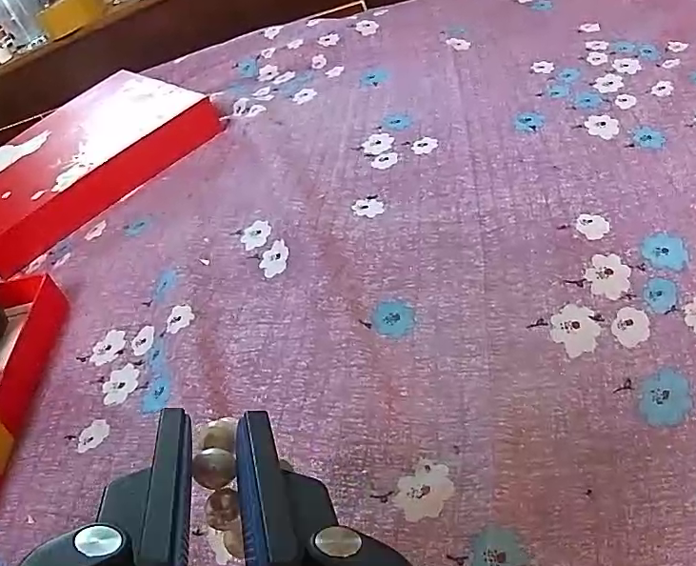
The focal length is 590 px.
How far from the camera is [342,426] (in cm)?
23.6

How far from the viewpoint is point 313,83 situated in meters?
0.50

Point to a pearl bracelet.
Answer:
[216, 466]

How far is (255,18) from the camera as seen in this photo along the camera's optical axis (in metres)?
0.73

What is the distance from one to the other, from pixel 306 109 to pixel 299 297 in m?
0.22

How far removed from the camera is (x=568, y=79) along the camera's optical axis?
0.38 metres

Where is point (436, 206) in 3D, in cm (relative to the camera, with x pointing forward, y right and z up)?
(32.3, 5.0, 4.2)

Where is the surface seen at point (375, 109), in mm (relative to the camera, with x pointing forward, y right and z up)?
(427, 24, 129)

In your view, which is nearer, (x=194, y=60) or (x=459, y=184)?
(x=459, y=184)

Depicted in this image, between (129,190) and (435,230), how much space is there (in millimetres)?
273

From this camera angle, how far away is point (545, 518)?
18.2 centimetres

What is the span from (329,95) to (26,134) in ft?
1.14

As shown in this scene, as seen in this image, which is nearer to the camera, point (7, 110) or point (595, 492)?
point (595, 492)

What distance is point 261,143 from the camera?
0.44 metres

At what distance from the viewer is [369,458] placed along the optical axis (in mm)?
221

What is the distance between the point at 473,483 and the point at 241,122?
37.5cm

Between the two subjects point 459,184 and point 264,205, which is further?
point 264,205

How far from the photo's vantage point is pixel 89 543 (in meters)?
0.07
